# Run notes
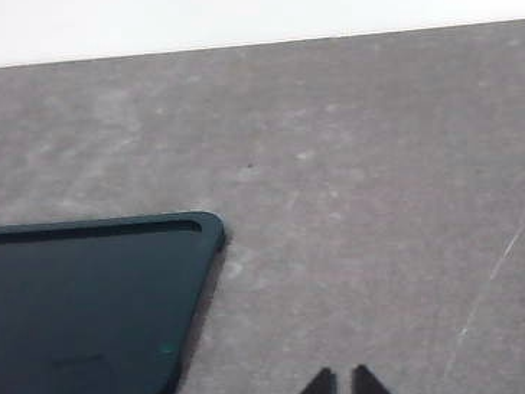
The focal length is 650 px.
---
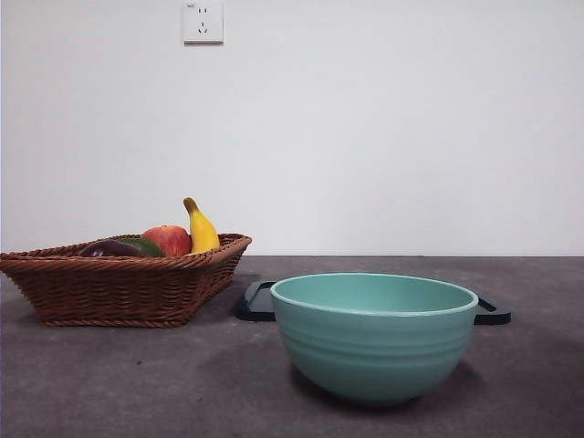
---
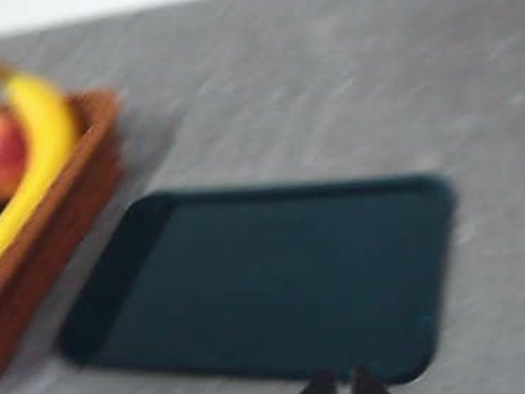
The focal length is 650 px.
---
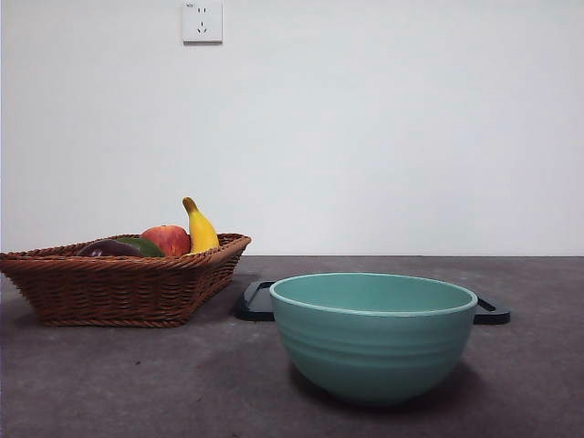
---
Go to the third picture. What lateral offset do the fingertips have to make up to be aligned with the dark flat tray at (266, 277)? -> 2.0 inches to the left, roughly.
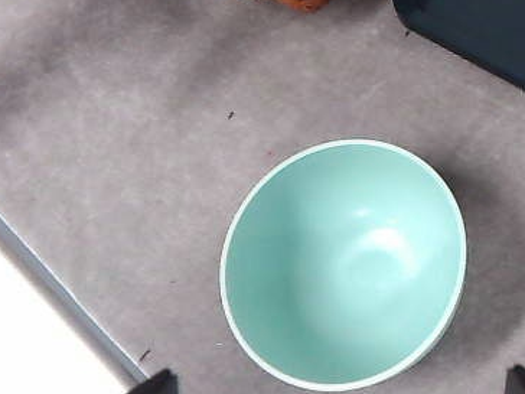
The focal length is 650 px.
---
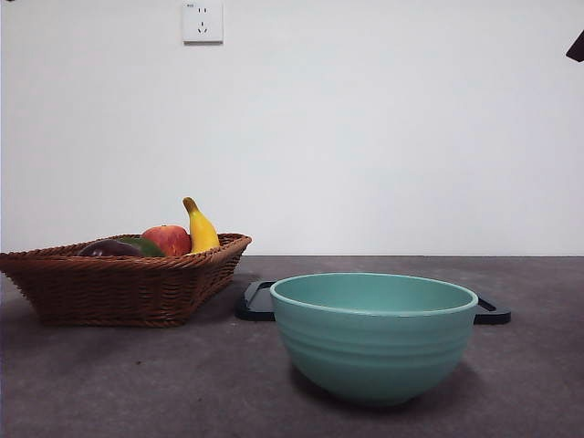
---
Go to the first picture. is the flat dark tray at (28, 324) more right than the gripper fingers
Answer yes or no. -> no
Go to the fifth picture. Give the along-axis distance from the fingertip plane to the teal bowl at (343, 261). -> Roughly 8.6 inches.
